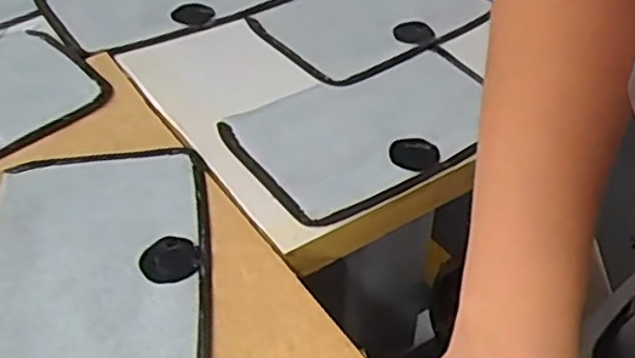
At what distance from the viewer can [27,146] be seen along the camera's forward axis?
556 millimetres

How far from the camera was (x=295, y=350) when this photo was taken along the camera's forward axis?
423mm

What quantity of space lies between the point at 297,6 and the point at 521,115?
434mm

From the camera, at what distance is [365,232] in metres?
0.52

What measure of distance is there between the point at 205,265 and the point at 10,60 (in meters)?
0.28

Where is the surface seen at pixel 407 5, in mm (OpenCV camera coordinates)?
(87, -165, 691)

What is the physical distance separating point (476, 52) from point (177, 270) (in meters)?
0.36

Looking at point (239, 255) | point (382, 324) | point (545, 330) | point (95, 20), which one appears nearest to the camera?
point (545, 330)

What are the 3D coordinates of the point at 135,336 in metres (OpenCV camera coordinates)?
(-0.107, 0.094, 0.431)

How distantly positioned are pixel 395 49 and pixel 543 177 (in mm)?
373

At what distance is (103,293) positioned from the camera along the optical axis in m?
0.46

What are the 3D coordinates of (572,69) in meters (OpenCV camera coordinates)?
(0.106, -0.045, 0.292)

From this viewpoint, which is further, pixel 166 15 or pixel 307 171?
pixel 166 15

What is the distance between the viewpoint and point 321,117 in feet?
1.90

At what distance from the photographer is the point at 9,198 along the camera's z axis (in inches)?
20.37

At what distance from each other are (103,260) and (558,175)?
0.30 m

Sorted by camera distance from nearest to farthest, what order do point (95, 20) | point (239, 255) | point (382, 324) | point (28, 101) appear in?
point (239, 255)
point (28, 101)
point (95, 20)
point (382, 324)

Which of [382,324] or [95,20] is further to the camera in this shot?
[382,324]

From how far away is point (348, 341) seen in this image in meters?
0.42

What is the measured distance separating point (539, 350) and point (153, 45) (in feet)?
1.55

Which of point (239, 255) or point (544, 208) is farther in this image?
point (239, 255)

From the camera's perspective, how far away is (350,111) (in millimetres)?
588

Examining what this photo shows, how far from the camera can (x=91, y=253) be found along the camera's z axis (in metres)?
0.48
